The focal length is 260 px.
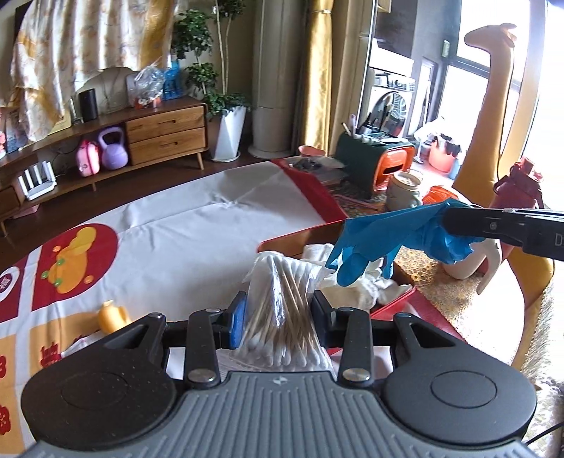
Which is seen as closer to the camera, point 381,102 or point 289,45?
point 289,45

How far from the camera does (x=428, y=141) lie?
2.268 meters

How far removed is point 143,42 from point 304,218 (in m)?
1.572

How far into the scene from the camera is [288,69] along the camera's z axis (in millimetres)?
1459

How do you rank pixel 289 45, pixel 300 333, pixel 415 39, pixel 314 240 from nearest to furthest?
pixel 300 333 < pixel 314 240 < pixel 289 45 < pixel 415 39

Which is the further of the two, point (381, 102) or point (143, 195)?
point (381, 102)

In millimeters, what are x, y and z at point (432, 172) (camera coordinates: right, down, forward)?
(1462, -591, 2167)

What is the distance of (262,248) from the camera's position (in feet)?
1.263

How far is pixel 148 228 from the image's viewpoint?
48.4cm

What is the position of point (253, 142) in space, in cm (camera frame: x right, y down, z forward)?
(-18.8, -68.1, 187.2)

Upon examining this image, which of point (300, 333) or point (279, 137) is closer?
point (300, 333)

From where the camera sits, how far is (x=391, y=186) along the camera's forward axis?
22.03 inches

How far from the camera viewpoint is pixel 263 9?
3.953 feet

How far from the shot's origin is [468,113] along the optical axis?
6.528ft

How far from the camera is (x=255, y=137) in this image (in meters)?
1.832

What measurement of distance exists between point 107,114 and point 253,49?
1.054m

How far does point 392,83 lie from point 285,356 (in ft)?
7.158

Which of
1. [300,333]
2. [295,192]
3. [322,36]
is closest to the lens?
[300,333]

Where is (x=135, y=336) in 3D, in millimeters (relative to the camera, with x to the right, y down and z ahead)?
(-49, 35, 76)

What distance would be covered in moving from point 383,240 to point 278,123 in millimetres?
1706

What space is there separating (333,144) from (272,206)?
136.1 cm

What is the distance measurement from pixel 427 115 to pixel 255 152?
1.953 meters

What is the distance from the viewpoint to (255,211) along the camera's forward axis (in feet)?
1.797
